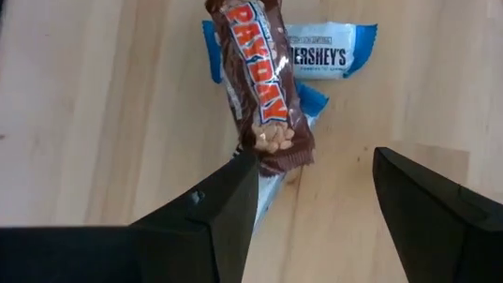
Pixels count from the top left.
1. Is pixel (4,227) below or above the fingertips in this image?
Below.
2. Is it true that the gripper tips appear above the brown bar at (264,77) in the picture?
No.
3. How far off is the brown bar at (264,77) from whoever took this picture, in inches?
About 5.3 inches.
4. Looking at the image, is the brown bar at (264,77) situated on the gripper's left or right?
Left.
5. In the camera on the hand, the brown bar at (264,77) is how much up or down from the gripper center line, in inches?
0.9 inches up.
